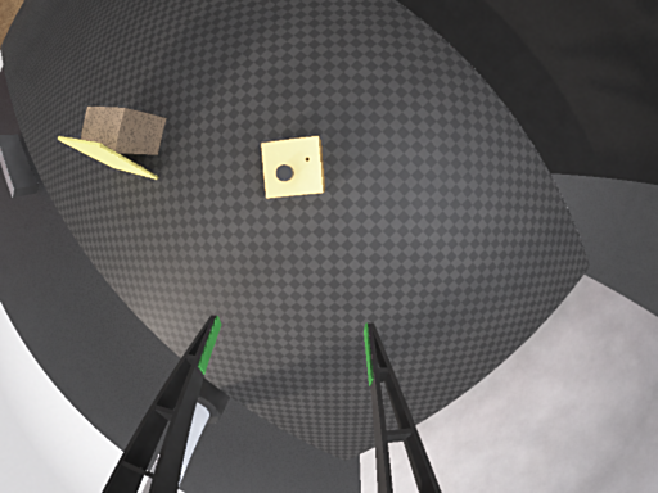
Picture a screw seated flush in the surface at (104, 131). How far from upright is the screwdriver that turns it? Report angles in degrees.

0 degrees.

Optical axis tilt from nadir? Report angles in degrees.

15 degrees.

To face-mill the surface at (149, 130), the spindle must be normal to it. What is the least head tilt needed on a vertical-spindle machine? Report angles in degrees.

90 degrees.

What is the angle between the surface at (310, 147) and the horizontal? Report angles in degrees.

0 degrees.

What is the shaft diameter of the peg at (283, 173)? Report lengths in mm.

17 millimetres.

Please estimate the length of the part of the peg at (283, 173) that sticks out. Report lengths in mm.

10 millimetres.

